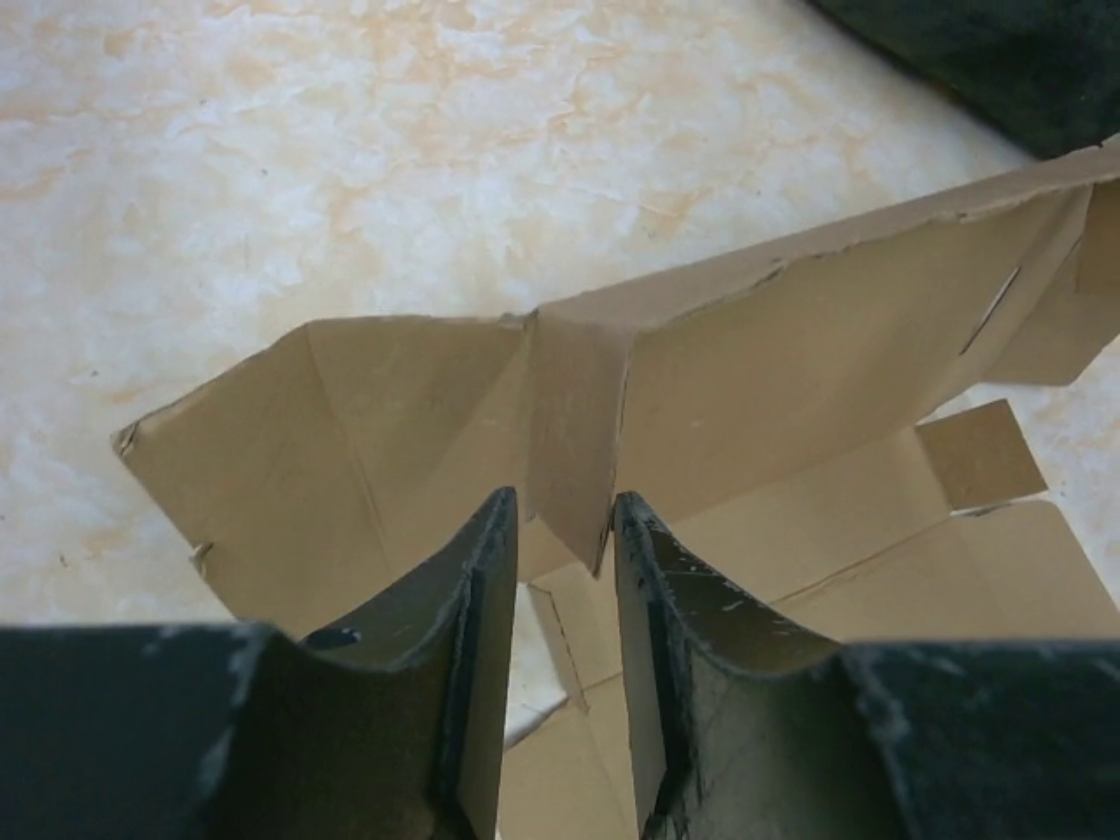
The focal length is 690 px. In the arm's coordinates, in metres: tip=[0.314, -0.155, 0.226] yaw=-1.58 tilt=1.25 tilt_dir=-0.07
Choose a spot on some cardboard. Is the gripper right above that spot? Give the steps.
Cardboard: pixel (753, 389)
Spot straight below the gripper: (502, 609)
Offset right in the picture ≈ 0.099 m
Offset up in the picture ≈ 0.085 m
Picture right, in the arm's axes = (cos(yaw), sin(yaw)) = (cos(-1.58), sin(-1.58)) = (-0.009, -1.000)
Picture up, in the arm's axes = (-sin(yaw), cos(yaw)) = (1.000, -0.009)
Move = offset right · picture right + offset up · picture up = 0.099 · (-0.009, -1.000) + 0.085 · (1.000, -0.009) = (0.084, -0.100) m
Goal = tip + move = (0.314, -0.155) + (0.084, -0.100) = (0.398, -0.255) m
Distance to move = √(0.084² + (-0.100)²) = 0.131 m
Lined up (within 0.02 m)? 0.131 ≥ 0.02, so no
